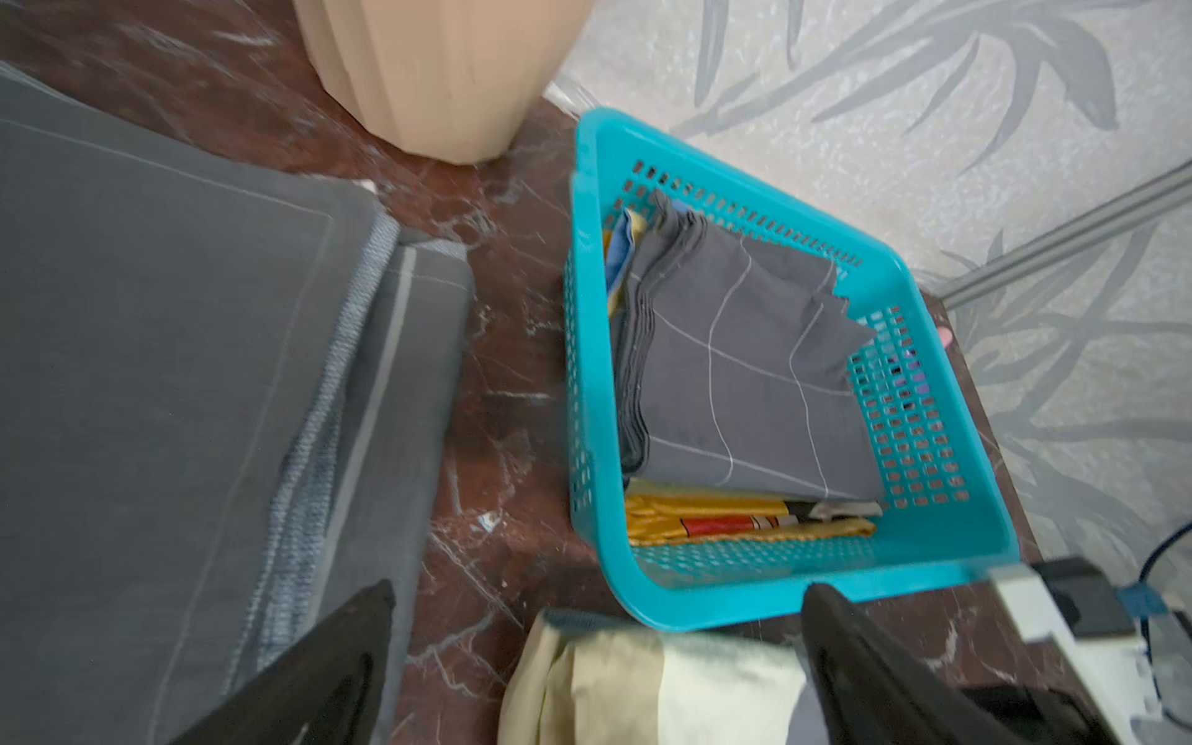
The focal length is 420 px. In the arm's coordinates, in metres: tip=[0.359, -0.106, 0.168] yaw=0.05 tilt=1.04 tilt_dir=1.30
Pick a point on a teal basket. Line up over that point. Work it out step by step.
Teal basket: at (945, 531)
Going straight down, the gripper lands at: (453, 605)
Error right in the picture ≈ 0.357 m
Error up in the picture ≈ 0.047 m
Picture right, in the arm's axes = (cos(yaw), sin(yaw)) = (cos(0.05), sin(0.05)) = (0.999, 0.050)
Picture up, in the arm's axes = (-sin(yaw), cos(yaw)) = (-0.050, 0.999)
Move = error right × picture right + error up × picture up = 0.357 × (0.999, 0.050) + 0.047 × (-0.050, 0.999) = (0.354, 0.065) m
New position = tip + move = (0.359, -0.106) + (0.354, 0.065) = (0.713, -0.041) m
Distance to move = √(0.354² + 0.065²) = 0.360 m
Lined up already (within 0.02 m)? 0.360 ≥ 0.02, so no
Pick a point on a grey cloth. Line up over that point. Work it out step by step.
Grey cloth: at (739, 412)
Going straight down, the gripper lands at: (453, 605)
Error right in the picture ≈ 0.169 m
Error up in the picture ≈ 0.113 m
Picture right, in the arm's axes = (cos(yaw), sin(yaw)) = (cos(0.05), sin(0.05)) = (0.999, 0.050)
Picture up, in the arm's axes = (-sin(yaw), cos(yaw)) = (-0.050, 0.999)
Move = error right × picture right + error up × picture up = 0.169 × (0.999, 0.050) + 0.113 × (-0.050, 0.999) = (0.163, 0.121) m
New position = tip + move = (0.359, -0.106) + (0.163, 0.121) = (0.522, 0.015) m
Distance to move = √(0.163² + 0.121²) = 0.203 m
Lined up already (within 0.02 m)? 0.203 ≥ 0.02, so no
